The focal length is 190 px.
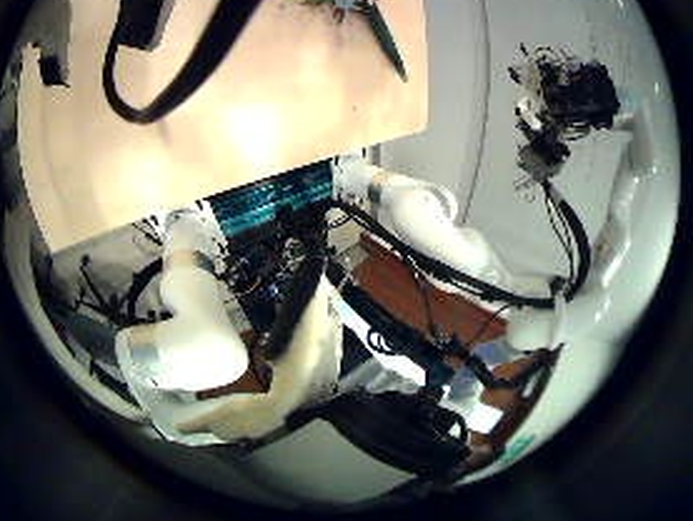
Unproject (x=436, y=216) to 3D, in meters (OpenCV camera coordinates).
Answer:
(0.162, -0.066, 0.323)

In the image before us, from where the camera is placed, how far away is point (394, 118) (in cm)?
45.8

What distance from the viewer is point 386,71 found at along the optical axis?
13.04 inches

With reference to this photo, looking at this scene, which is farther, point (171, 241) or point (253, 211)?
point (253, 211)

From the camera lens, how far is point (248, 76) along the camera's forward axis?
186mm

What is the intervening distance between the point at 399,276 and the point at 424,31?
1.686m

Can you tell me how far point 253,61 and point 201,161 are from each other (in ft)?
0.672

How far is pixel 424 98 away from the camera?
0.494 meters

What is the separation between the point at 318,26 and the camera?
0.168 metres

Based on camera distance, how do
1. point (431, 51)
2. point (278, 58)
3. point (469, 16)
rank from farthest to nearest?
point (431, 51), point (469, 16), point (278, 58)

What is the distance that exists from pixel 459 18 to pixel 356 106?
966mm

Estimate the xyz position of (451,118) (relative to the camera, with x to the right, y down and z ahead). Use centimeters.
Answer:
(64.5, -73.2, 79.6)

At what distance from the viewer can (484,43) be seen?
14.49 inches

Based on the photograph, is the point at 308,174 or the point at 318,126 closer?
the point at 318,126

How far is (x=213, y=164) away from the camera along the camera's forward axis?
0.850 ft

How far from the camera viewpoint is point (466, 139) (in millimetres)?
820

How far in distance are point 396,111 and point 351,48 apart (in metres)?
0.256

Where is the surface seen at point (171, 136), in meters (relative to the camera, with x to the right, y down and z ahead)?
(-0.287, -0.157, 0.183)

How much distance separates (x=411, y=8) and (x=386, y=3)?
0.148 metres

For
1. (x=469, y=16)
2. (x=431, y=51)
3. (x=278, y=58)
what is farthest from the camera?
(x=431, y=51)

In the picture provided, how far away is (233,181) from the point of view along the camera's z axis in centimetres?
30.4

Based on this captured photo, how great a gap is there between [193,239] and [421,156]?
131.0 centimetres

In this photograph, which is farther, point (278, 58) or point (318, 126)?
point (318, 126)
